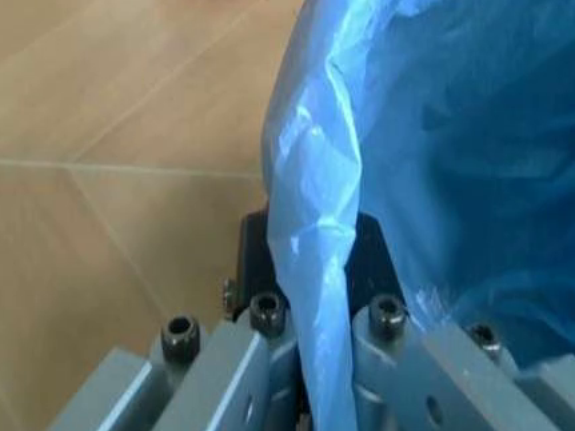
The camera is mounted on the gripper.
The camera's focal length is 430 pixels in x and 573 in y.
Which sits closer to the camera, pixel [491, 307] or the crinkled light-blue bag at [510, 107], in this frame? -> The crinkled light-blue bag at [510, 107].
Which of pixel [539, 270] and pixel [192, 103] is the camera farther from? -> Pixel [192, 103].
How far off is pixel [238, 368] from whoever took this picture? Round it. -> 7 cm.
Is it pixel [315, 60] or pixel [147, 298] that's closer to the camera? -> Pixel [315, 60].
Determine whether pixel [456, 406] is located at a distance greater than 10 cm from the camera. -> No.
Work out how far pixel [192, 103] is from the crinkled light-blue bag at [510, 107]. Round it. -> 38 cm.
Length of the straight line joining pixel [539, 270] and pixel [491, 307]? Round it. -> 3 cm.
